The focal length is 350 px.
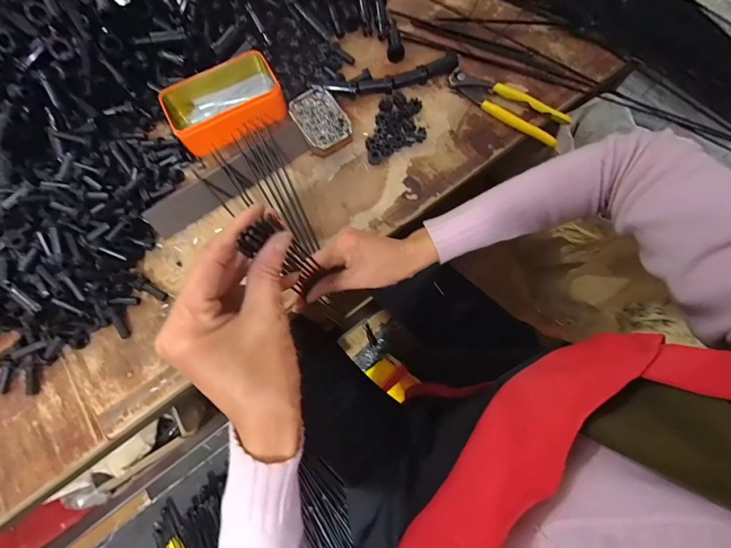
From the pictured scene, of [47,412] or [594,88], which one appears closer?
[47,412]

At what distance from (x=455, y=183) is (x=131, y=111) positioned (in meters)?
0.43

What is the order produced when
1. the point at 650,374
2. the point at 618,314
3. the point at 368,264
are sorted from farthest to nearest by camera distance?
the point at 618,314 → the point at 368,264 → the point at 650,374

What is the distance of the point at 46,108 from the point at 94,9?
0.477 feet

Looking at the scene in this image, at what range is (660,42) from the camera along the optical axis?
0.44 m

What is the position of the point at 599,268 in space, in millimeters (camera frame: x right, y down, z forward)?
(347, -8, 511)

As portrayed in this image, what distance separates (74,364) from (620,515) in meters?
0.51

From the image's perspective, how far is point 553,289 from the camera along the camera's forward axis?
0.62 metres

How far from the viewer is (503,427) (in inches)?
10.51

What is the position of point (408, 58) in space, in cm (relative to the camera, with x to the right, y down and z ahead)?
(6.1, -30.3, 48.6)

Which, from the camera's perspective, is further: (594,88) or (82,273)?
(594,88)

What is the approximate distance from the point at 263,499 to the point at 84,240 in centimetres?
36.5

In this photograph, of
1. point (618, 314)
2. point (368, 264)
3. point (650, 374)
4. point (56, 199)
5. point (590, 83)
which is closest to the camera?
point (650, 374)

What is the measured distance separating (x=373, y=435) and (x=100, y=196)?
461mm

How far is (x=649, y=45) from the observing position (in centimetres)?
45.1

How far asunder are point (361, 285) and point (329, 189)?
0.500 feet

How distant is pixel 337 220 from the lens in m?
0.44

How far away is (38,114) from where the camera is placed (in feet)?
1.36

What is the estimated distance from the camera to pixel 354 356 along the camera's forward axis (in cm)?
109.0

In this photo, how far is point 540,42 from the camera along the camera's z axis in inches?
18.99

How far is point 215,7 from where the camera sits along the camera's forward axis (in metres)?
0.46

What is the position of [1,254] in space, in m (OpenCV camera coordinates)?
(-0.416, -0.022, 0.395)

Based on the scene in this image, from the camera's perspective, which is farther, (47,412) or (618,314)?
(618,314)
